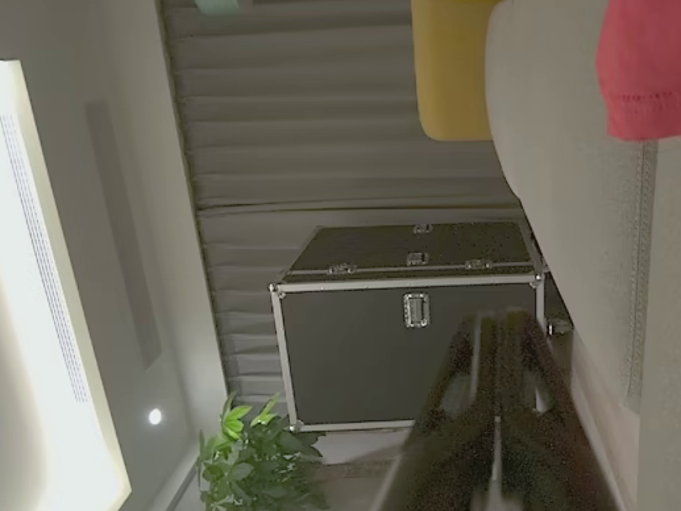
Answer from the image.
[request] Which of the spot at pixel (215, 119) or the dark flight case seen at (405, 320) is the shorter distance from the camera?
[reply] the dark flight case seen at (405, 320)
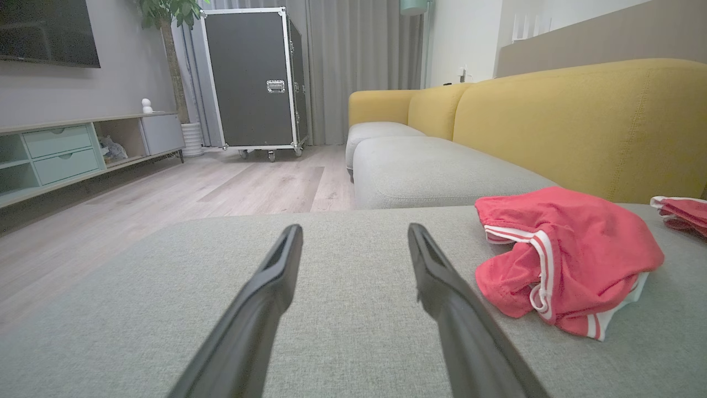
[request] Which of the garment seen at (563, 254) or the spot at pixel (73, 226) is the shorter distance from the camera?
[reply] the garment seen at (563, 254)
